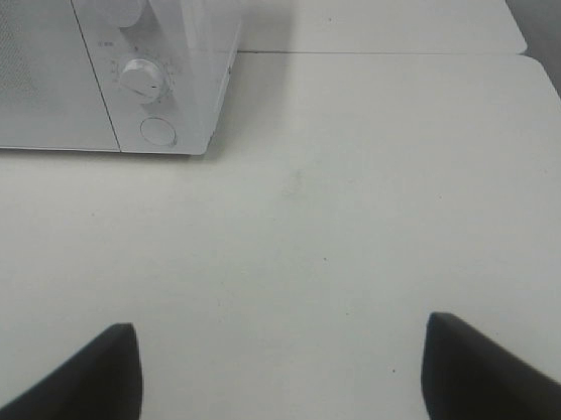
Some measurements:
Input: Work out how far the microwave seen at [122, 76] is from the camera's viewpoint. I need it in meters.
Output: 0.445 meters.
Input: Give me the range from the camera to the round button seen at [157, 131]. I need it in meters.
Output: 0.505 meters.
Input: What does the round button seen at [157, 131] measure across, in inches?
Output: 1.4 inches.
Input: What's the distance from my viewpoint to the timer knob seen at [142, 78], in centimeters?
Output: 44.5 centimeters.
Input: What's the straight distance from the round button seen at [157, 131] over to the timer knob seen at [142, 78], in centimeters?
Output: 7.0 centimeters.
